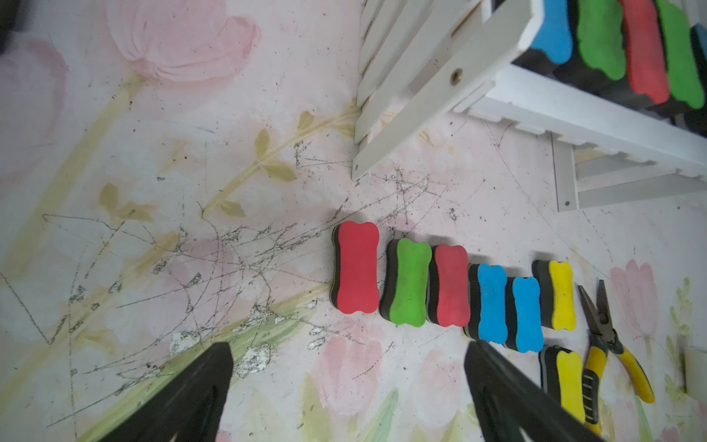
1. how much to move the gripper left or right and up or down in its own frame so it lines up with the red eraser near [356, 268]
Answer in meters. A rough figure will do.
right 0.01, then down 0.04
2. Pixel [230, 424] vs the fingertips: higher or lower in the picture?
lower
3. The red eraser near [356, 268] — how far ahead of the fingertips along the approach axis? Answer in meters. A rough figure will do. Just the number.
0.11
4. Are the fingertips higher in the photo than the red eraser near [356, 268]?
no
